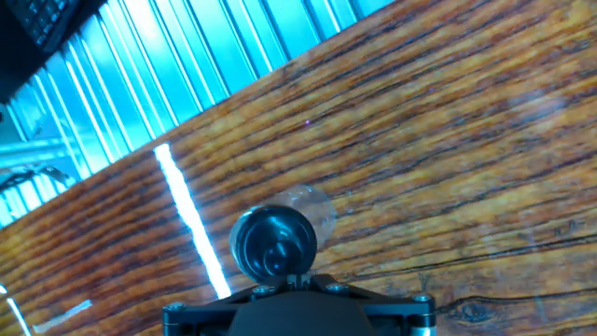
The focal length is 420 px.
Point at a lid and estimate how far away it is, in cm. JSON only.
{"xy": [273, 245], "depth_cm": 30.2}
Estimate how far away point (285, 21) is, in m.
0.41
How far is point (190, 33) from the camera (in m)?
0.46
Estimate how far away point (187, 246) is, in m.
0.52
